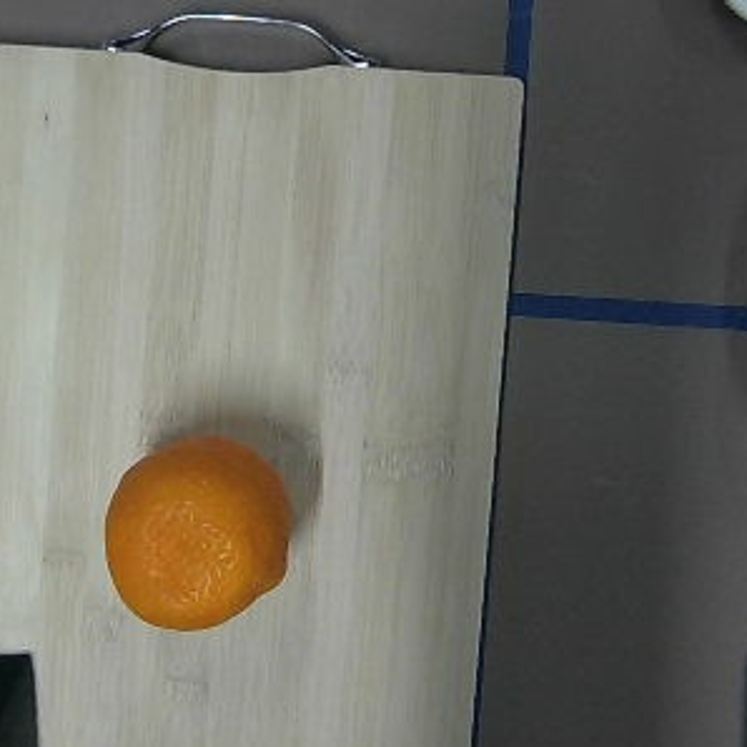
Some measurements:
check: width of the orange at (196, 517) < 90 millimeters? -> Yes.
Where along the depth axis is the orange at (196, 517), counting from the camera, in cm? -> 43
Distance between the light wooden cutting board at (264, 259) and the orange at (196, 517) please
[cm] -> 12
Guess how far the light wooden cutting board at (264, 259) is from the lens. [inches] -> 19
